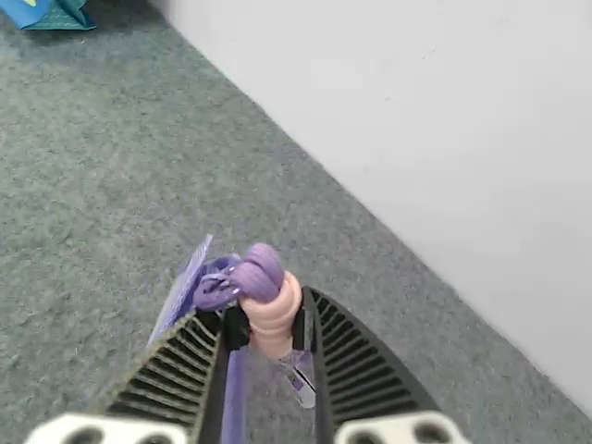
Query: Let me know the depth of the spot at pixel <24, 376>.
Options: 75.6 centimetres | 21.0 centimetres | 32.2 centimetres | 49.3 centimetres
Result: 32.2 centimetres
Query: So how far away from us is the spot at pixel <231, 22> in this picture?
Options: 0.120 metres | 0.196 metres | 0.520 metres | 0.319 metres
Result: 0.520 metres
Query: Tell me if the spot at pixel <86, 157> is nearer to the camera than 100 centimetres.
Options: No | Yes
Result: Yes
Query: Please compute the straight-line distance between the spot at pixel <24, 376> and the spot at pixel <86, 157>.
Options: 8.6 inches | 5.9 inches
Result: 8.6 inches
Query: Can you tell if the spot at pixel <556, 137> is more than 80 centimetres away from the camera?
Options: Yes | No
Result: No
